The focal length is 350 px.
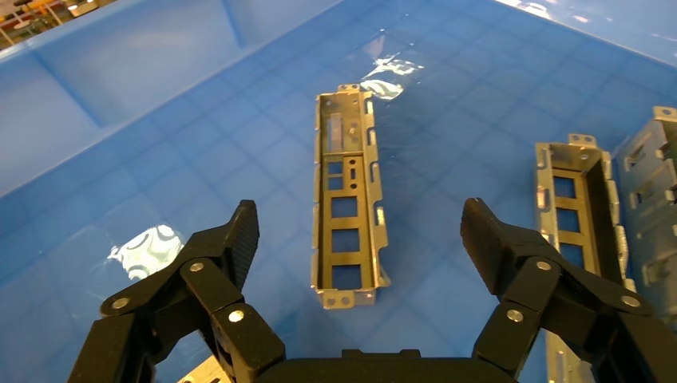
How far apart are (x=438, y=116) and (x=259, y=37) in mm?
165

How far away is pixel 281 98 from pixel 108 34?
114 mm

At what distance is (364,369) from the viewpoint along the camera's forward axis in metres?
0.069

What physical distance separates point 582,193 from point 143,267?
0.242 meters

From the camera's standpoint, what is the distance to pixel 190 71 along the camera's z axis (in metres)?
0.266

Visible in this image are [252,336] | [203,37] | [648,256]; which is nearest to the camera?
[252,336]

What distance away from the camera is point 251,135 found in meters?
0.239

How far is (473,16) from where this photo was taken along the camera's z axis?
11.59 inches

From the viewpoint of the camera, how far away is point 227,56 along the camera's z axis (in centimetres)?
28.0

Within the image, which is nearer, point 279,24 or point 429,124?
point 429,124

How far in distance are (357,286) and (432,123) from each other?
121mm

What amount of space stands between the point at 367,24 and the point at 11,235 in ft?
0.977

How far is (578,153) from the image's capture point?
0.182m

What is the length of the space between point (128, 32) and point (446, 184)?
0.735 feet

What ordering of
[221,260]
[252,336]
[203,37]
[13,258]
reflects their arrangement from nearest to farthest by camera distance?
[252,336]
[221,260]
[13,258]
[203,37]

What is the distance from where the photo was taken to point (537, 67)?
0.252 metres

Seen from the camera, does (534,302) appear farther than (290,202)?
No

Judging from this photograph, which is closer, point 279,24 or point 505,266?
point 505,266

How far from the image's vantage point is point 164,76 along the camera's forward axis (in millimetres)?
256

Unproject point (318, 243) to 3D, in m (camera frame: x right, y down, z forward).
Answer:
(-0.010, 0.024, 0.171)

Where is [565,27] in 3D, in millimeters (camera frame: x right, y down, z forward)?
(181, -135, 275)

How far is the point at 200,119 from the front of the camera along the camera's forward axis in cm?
25.2

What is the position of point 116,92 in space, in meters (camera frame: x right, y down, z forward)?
(-0.155, -0.072, 0.240)
